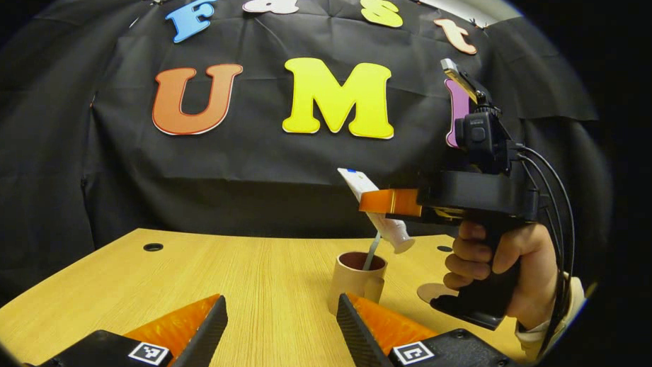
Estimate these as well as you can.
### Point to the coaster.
433,292

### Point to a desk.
231,278

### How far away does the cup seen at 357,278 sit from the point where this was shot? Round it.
0.26 meters

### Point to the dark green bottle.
Not in the image

